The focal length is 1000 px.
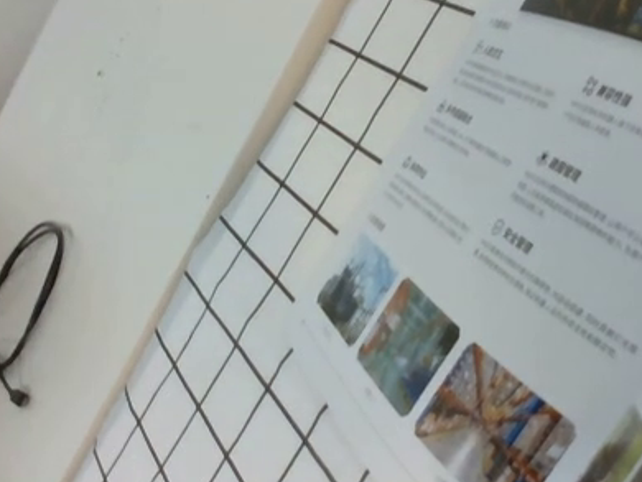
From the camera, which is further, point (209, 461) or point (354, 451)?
point (209, 461)

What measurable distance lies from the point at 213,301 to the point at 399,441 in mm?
217

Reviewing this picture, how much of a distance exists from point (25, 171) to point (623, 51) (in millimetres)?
686

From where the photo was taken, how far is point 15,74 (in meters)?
1.120

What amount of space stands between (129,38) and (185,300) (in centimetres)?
35.1

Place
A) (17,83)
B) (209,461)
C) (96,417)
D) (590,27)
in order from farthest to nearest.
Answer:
(17,83), (96,417), (209,461), (590,27)

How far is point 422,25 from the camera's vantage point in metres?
0.508

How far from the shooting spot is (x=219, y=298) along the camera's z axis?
0.556 metres

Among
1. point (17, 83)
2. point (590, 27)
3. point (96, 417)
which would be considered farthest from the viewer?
point (17, 83)

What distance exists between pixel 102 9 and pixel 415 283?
2.109ft

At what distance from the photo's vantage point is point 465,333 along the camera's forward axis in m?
0.363

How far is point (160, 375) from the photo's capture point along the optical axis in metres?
0.572

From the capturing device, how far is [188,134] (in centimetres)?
68.4

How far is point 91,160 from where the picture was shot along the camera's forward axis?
2.661ft

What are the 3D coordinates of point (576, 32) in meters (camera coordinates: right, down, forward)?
(0.100, -0.081, 0.393)

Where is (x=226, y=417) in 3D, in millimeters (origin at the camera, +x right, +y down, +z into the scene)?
(-48, 89, 499)

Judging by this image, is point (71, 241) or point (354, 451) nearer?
point (354, 451)

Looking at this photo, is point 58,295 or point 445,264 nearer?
point 445,264

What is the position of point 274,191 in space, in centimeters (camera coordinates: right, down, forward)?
(-2.6, -2.7, 55.8)

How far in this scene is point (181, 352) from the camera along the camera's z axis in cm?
56.4

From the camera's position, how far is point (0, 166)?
39.61 inches

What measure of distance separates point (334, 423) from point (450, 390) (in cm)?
8.7

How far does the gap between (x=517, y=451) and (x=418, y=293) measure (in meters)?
0.093
